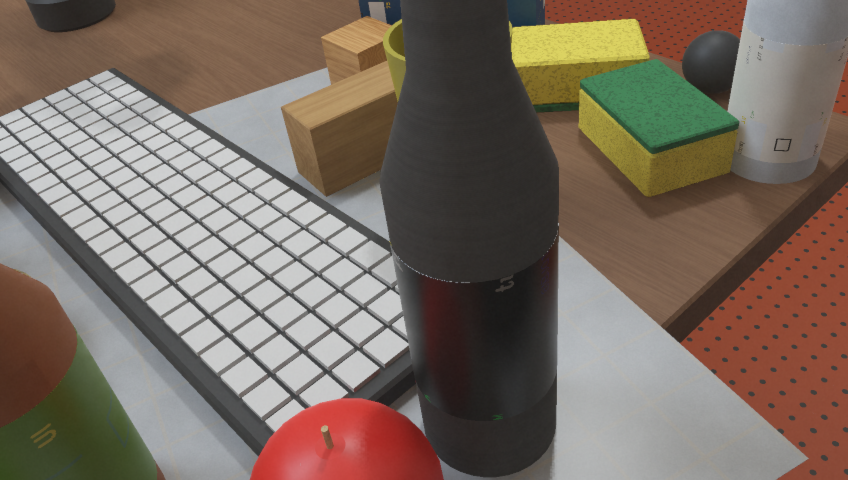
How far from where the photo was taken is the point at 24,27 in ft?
2.496

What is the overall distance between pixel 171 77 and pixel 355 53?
0.643 feet

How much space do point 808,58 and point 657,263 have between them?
0.432ft

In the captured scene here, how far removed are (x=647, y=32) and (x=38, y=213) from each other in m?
2.470

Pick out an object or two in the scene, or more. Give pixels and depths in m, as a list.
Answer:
- ball (711, 61): 0.497 m
- sponge (572, 58): 0.505 m

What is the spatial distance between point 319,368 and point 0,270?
148 mm

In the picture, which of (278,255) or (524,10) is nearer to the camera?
(278,255)

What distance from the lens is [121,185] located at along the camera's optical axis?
0.489 meters

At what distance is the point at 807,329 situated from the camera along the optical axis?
1.543 meters

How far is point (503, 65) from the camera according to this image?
0.703 ft

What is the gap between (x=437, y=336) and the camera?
0.265 metres

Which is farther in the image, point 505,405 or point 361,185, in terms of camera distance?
point 361,185

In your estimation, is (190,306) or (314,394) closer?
(314,394)

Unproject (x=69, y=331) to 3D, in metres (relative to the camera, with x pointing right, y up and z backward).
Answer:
(-0.124, -0.032, -0.260)

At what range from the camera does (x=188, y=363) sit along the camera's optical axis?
0.366 m

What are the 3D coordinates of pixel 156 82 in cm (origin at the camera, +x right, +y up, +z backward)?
(-22.7, 13.4, -63.4)

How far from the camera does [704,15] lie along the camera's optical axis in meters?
2.660

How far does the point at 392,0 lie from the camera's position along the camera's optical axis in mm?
569
